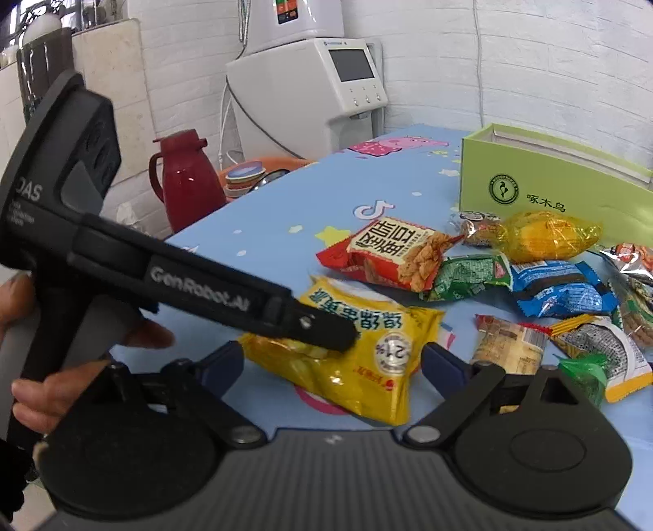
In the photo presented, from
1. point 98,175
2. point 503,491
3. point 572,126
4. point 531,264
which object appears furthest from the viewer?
point 572,126

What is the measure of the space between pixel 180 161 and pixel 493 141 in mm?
560

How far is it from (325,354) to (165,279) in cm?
10.0

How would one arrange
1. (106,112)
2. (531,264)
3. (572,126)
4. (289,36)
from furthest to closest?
1. (289,36)
2. (572,126)
3. (531,264)
4. (106,112)

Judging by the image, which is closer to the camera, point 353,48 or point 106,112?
point 106,112

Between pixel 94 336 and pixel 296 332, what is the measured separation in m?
0.10

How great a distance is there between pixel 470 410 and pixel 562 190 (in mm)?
297

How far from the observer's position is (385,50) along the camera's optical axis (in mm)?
722

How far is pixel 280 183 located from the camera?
1.580 feet

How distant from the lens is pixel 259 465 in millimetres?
47

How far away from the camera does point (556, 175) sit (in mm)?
242

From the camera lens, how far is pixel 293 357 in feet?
0.55

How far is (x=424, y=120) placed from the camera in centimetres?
79.3

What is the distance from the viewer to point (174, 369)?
7.9 cm

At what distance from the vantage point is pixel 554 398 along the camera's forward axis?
0.228ft

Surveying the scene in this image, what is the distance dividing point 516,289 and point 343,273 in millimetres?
144

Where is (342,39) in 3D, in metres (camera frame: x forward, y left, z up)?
(0.646, -0.015, 0.623)

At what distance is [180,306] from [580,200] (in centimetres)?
34.9

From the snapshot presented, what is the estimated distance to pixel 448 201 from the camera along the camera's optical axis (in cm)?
37.0

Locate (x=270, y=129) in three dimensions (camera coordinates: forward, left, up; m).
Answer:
(0.853, 0.204, 0.438)

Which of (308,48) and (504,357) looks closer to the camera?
(504,357)

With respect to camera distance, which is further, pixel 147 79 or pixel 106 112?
pixel 147 79

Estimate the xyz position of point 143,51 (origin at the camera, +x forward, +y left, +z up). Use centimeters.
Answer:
(61.4, 60.5, 68.6)
